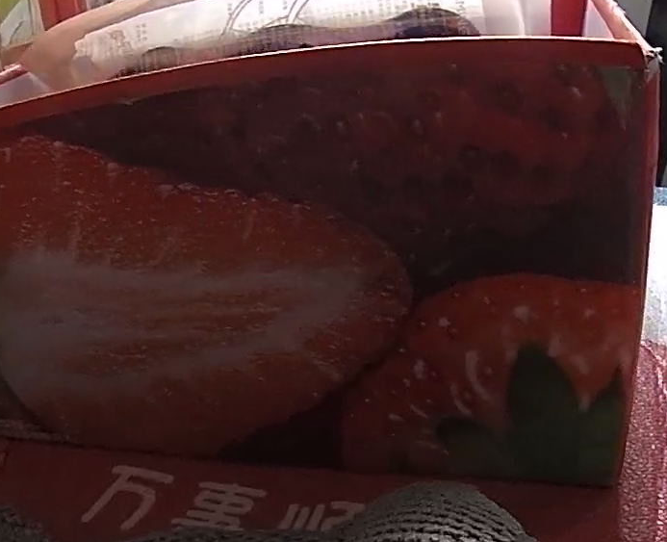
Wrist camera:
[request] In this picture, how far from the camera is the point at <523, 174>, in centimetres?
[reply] 15.9cm
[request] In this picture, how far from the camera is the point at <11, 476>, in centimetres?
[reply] 24.4cm
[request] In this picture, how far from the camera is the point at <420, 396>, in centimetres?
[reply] 19.6cm
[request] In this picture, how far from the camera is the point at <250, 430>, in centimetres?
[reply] 21.9cm
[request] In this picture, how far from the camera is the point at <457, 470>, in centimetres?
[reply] 20.5cm
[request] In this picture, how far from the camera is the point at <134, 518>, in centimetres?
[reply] 21.5cm
